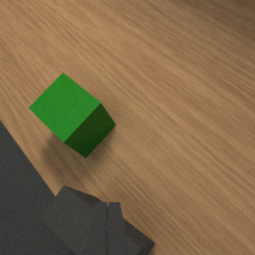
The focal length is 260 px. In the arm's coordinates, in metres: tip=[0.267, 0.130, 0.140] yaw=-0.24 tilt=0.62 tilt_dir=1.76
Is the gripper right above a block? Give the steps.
Block: at (73, 115)
Spot straight below the gripper: (149, 223)
Gap right in the image ≈ -0.066 m
Gap up in the image ≈ 0.106 m
Image right, in the arm's axes = (cos(yaw), sin(yaw)) = (cos(-0.24), sin(-0.24)) = (0.971, -0.238)
Image up, in the arm's axes = (-sin(yaw), cos(yaw)) = (0.238, 0.971)
Move = gap right · image right + gap up · image up = -0.066 · (0.971, -0.238) + 0.106 · (0.238, 0.971) = (-0.039, 0.119) m
New position = tip + move = (0.267, 0.130) + (-0.039, 0.119) = (0.228, 0.249) m
Length of the move = √((-0.039)² + 0.119²) = 0.125 m
Lined up (within 0.02 m)? 0.125 ≥ 0.02, so no
